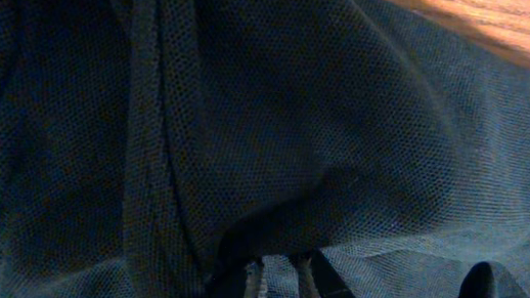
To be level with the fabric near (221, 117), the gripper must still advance 1 centimeter.
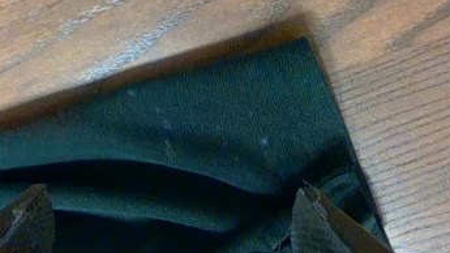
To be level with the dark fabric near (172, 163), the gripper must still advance 9 centimeters.
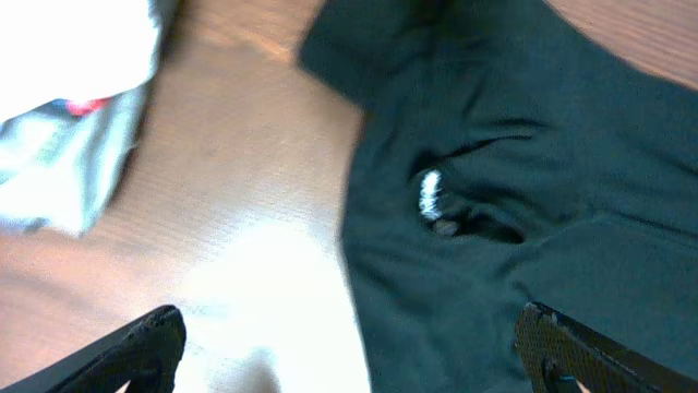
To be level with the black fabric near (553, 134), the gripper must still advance 23 centimeters.
